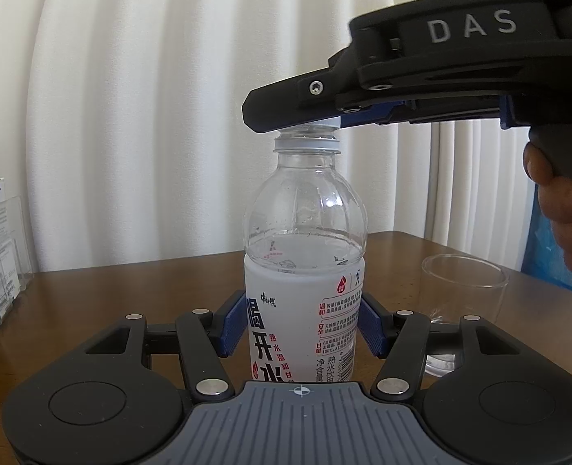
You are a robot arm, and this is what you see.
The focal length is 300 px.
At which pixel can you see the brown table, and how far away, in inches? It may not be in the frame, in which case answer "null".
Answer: (x=119, y=297), 13.1 in
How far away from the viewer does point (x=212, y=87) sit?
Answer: 18.1 in or so.
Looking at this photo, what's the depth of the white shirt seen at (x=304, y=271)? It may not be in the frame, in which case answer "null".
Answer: null
